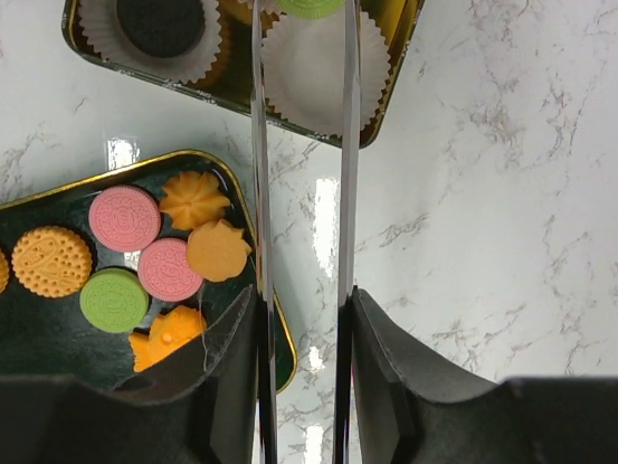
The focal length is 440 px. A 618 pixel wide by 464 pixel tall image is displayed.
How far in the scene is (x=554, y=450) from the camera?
30 mm

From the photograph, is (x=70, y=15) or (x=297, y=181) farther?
(x=297, y=181)

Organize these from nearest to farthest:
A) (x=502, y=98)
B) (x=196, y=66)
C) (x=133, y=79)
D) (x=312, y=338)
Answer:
(x=196, y=66), (x=133, y=79), (x=502, y=98), (x=312, y=338)

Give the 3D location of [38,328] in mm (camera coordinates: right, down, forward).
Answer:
(-190, 67, 304)

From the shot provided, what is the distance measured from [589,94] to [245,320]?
1.001 ft

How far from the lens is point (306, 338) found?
32.7cm

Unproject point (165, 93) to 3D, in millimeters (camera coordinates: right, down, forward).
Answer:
(-90, -88, 277)

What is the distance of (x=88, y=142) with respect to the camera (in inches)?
11.02

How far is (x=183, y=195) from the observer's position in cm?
27.8

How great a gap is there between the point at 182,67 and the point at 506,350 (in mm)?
312

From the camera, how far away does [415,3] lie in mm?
230

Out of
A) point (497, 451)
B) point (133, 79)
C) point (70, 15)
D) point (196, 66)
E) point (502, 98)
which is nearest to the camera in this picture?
point (497, 451)

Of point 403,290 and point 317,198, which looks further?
point 403,290

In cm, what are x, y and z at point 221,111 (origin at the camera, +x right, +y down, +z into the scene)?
(-5.6, -7.8, 28.2)

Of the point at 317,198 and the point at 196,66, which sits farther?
the point at 317,198

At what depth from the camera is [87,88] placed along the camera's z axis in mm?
272

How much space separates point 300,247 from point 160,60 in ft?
0.483

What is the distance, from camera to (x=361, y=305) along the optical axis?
0.122m

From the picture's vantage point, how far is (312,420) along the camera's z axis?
0.346 metres

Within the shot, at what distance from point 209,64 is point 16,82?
125 mm

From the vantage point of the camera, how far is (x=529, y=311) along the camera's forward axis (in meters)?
0.337

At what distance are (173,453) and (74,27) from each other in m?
0.239

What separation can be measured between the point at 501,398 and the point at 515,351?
1.170 feet
